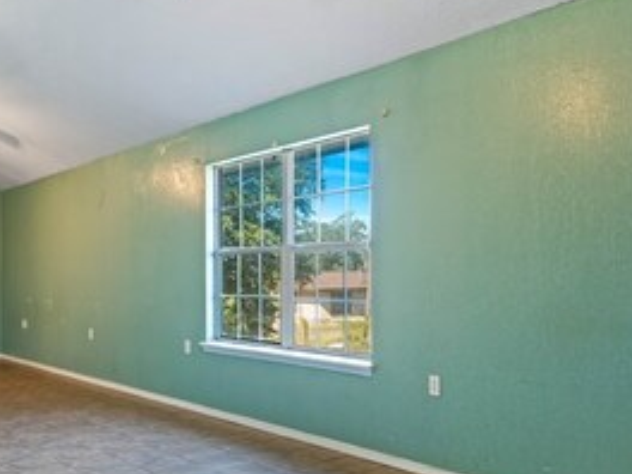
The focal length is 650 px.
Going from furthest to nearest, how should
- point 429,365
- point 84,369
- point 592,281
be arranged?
point 84,369
point 429,365
point 592,281

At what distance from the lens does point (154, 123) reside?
5591mm

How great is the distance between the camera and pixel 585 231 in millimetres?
3138

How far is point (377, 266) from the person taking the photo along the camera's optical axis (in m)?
4.01

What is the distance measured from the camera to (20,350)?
26.7ft

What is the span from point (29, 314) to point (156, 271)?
3124 millimetres

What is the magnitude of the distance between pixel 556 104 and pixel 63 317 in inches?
231

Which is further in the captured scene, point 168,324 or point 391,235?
point 168,324

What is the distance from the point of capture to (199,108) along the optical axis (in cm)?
515

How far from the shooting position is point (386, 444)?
3.84 metres

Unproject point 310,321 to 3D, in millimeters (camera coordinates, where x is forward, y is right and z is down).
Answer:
(4553, -59, 623)

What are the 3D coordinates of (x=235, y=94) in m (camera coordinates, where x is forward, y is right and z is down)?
(4.81, -0.60, -0.99)

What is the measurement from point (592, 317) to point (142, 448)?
281 cm

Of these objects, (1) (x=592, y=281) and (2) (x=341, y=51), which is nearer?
(1) (x=592, y=281)

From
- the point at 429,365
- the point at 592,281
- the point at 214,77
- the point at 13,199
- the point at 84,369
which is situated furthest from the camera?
the point at 13,199

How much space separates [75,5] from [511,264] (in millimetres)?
3045

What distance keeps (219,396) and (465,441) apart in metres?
2.27

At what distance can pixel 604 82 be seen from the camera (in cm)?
315

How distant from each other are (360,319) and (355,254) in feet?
1.38

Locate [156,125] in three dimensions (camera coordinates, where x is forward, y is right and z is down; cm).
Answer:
(563, -138, -92)

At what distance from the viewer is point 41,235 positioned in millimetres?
7735

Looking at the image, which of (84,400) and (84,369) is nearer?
(84,400)

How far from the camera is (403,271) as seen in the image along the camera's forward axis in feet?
12.7
